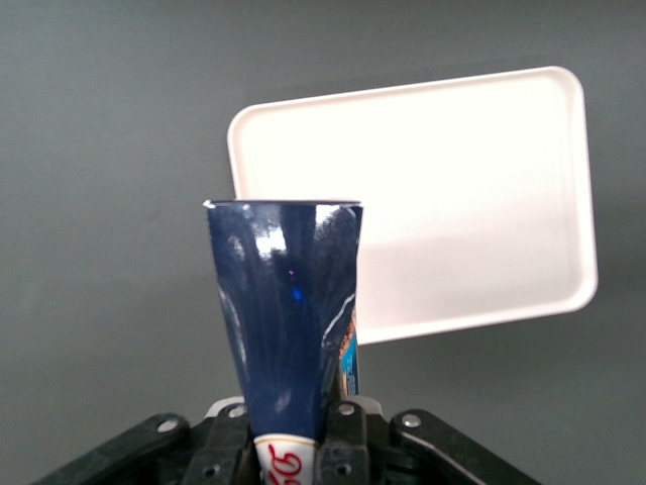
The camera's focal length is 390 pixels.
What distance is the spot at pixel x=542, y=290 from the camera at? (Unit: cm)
39.6 cm
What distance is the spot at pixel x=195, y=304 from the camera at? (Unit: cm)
38.8 cm
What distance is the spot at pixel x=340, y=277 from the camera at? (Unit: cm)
9.8 cm
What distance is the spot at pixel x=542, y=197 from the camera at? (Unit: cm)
38.5 cm
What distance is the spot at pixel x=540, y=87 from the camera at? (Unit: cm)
37.2 cm
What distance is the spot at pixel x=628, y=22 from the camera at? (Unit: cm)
36.9 cm
